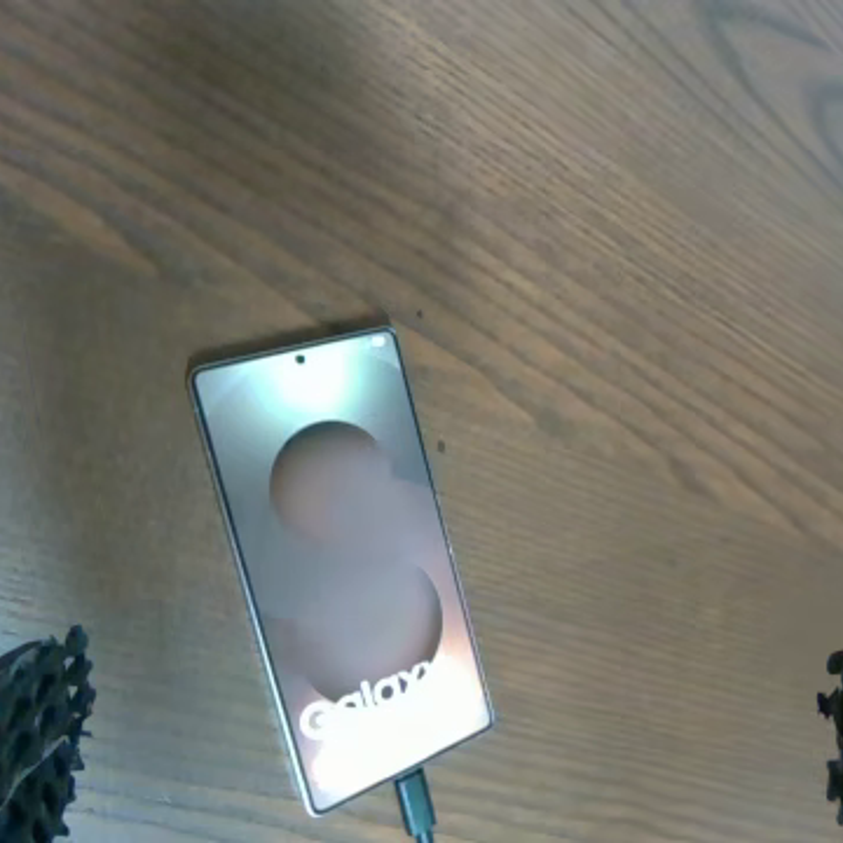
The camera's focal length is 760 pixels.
the phone how wide
(A) 4 cm
(B) 2 cm
(C) 1 cm
(D) 7 cm
Answer: D
The phone — how long is it?
(A) 27 cm
(B) 16 cm
Answer: B
How far off is the phone from whoever took this picture?
(A) 57 cm
(B) 27 cm
(C) 13 cm
(D) 6 cm
Answer: B
